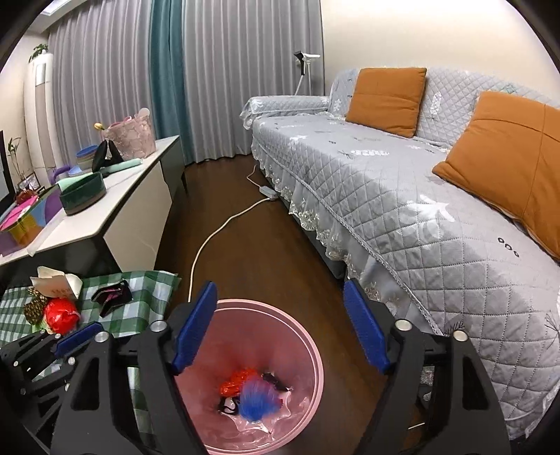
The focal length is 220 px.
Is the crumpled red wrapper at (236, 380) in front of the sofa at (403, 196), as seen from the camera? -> no
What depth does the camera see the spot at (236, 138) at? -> 203.1 centimetres
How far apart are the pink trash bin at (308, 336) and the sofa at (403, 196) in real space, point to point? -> 27.9 centimetres
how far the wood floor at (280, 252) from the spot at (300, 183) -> 29.2 centimetres
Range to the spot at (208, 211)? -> 118.4 centimetres
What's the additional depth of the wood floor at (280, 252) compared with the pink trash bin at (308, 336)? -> 59.1 centimetres
